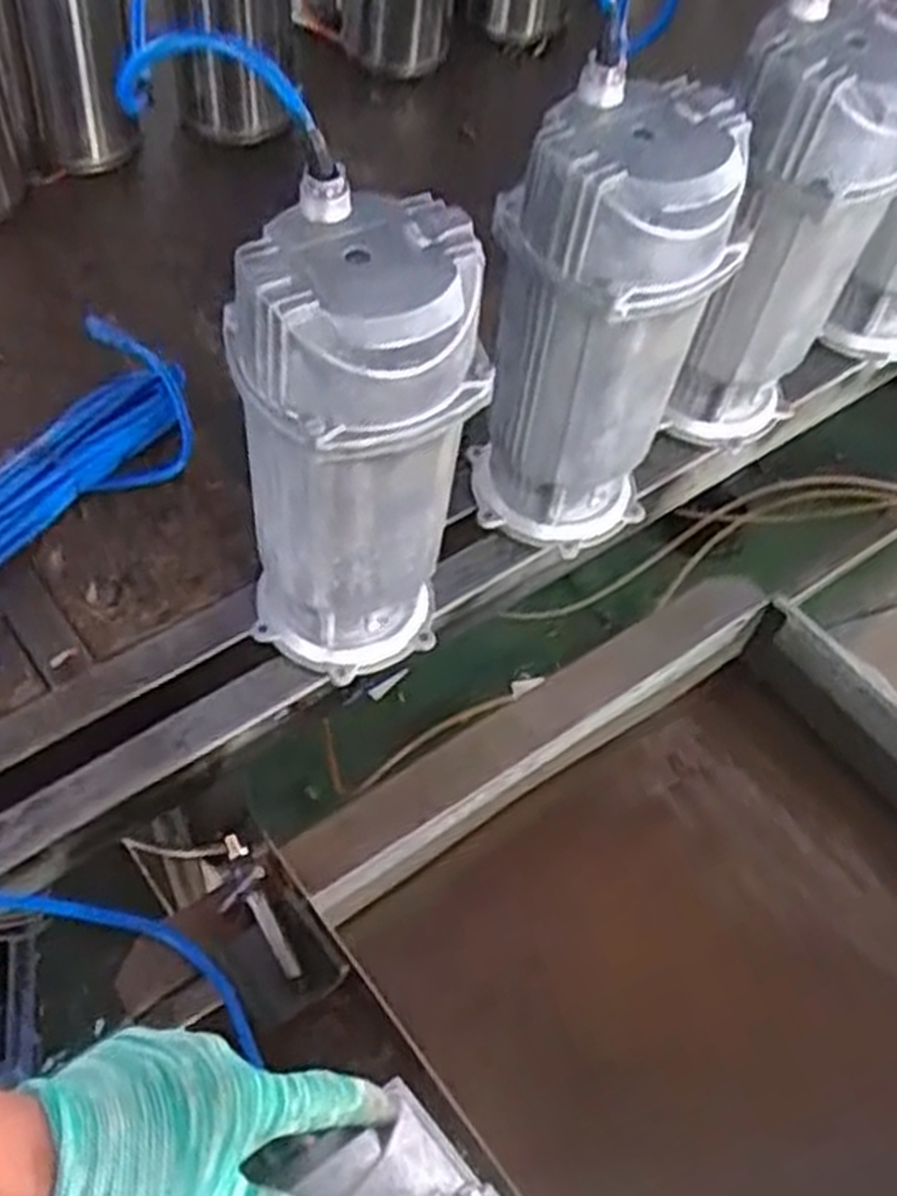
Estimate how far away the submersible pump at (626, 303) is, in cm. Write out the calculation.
Edge pixels: (680, 78), (500, 531)
Real span ≈ 32.7 cm
Apparent span = √((680 - 500)² + (531 - 78)²) = 487 px
Focal length ≈ 1050 px
Depth = focal length · real span / apparent span = 1050 · 32.7 / 487 = 70.5 cm
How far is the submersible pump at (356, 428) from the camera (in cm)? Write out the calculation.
Edge pixels: (343, 172), (373, 672)
Real span ≈ 30.7 cm
Apparent span = √((373 - 343)² + (672 - 172)²) = 501 px
Depth = focal length · real span / apparent span = 1050 · 30.7 / 501 = 64.3 cm
